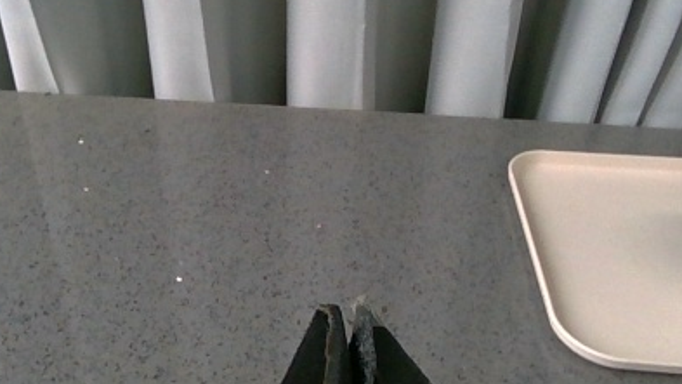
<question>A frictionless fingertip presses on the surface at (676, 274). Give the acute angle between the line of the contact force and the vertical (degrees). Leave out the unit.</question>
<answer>1</answer>
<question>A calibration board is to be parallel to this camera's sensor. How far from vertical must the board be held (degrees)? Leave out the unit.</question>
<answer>33</answer>
